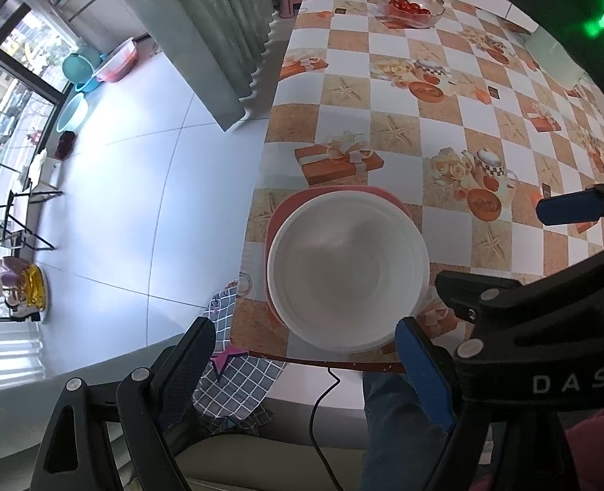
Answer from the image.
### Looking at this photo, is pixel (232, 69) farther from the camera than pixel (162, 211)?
No

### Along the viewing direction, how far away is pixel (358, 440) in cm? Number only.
68.6

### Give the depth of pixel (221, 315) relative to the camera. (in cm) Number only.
77.0

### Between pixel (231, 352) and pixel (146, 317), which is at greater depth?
pixel (146, 317)

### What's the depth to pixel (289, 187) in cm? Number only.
28.5

